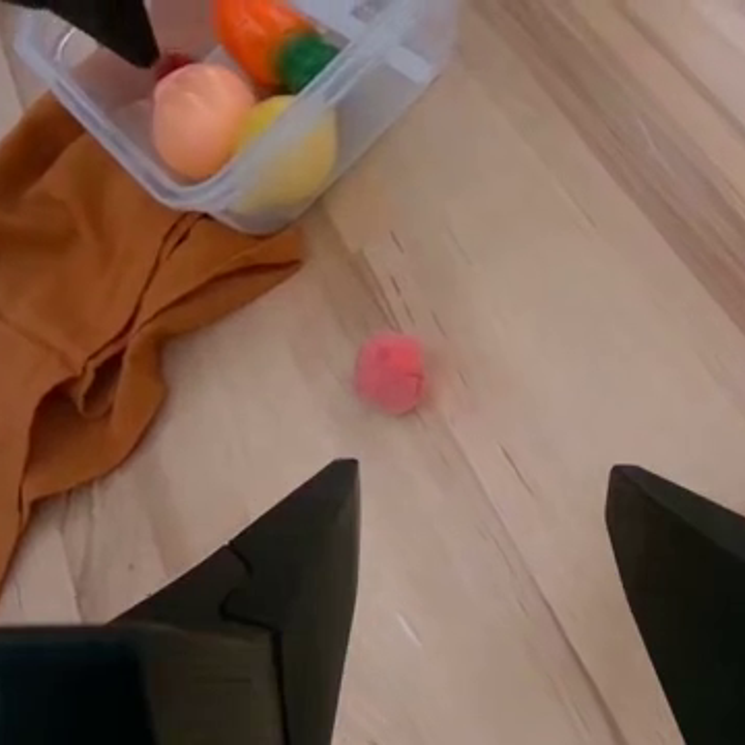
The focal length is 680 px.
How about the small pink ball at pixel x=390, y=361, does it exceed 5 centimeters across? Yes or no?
No.
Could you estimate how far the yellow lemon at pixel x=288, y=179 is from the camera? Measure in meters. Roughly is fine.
About 0.29 meters.
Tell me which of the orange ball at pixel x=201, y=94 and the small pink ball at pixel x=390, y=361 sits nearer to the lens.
The small pink ball.
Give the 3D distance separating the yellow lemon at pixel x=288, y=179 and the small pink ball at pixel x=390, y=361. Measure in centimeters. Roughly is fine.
About 10 centimeters.
